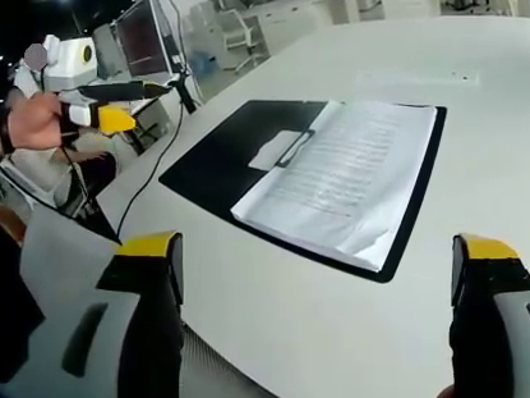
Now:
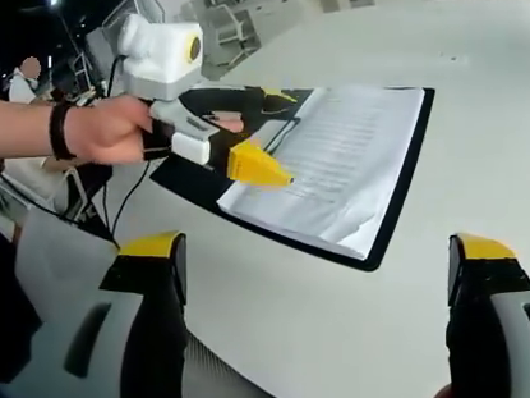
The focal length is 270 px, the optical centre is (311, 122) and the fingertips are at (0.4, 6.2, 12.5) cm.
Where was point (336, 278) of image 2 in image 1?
[349, 288]
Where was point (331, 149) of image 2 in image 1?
[346, 163]
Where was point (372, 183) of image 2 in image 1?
[386, 199]
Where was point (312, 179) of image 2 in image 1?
[327, 192]
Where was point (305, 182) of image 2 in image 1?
[321, 195]
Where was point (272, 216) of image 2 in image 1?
[288, 227]
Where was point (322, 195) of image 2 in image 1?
[338, 208]
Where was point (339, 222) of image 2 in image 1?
[355, 235]
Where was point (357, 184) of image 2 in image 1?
[372, 199]
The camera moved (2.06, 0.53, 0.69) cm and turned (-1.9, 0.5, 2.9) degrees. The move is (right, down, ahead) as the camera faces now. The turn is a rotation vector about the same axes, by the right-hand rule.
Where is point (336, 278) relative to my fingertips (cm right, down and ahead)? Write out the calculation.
In image 1: (349, 288)
Lens distortion: too large to triangulate
Depth by eye ≈ 22.4 cm
Right of the camera ≈ 2.3 cm
Down from the camera ≈ 14.7 cm
Offset = (right, down, depth) - fingertips = (2.3, 14.7, 22.4) - (0.4, 6.2, 12.5) = (1.9, 8.5, 9.9) cm
Would the fingertips close on that exact spot? no
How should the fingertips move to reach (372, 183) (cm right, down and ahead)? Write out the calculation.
In image 1: (386, 199)
Lens distortion: too large to triangulate
Depth by eye ≈ 29.1 cm
Right of the camera ≈ 6.8 cm
Down from the camera ≈ 6.8 cm
Offset = (right, down, depth) - fingertips = (6.8, 6.8, 29.1) - (0.4, 6.2, 12.5) = (6.4, 0.6, 16.6) cm
Would the fingertips close on that exact spot? no
